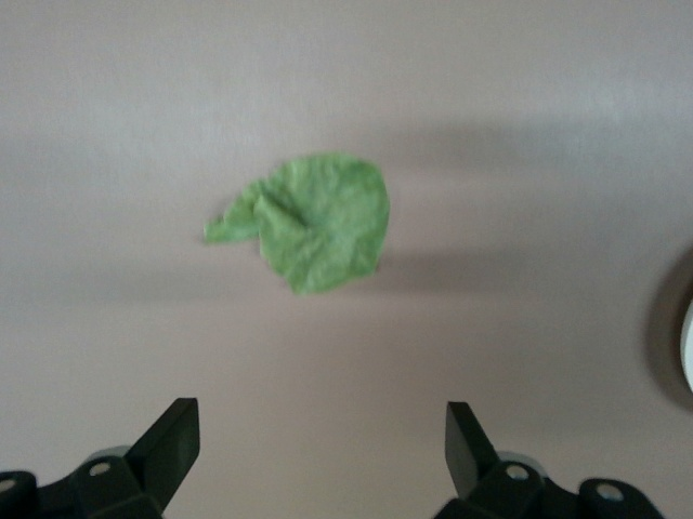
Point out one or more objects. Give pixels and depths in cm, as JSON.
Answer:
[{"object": "green lettuce", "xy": [314, 223], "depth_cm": 31.7}]

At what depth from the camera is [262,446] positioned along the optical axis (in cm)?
39.0

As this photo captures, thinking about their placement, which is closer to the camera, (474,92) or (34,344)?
(474,92)

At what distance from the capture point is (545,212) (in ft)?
1.065

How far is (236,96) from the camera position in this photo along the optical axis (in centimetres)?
30.3

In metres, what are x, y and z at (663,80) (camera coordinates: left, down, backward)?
(-0.223, -0.131, -0.297)

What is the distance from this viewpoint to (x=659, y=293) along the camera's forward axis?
342mm

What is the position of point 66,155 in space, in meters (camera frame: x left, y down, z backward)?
(0.215, -0.083, -0.316)

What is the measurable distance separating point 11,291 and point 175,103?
8.45 inches

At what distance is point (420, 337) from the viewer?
35.6cm

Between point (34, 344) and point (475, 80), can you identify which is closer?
point (475, 80)

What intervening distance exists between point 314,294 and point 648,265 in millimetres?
271

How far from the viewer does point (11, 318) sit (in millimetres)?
355

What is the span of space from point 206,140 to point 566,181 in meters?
0.274

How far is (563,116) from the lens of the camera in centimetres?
30.4

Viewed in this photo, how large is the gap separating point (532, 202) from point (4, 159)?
0.405m

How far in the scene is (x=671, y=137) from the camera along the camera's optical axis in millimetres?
308

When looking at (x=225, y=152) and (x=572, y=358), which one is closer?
(x=225, y=152)
